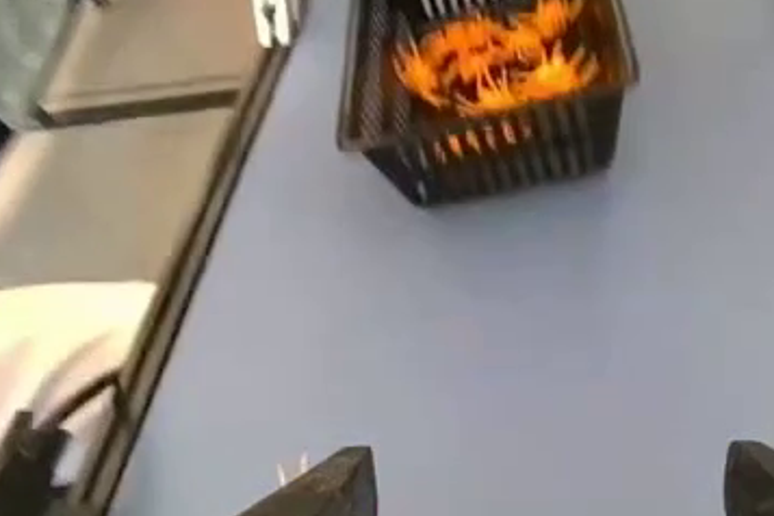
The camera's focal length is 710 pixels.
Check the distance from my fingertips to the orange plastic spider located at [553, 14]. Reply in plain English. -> From the fingertips, the distance to the orange plastic spider located at [553, 14] comes to 29.5 centimetres.
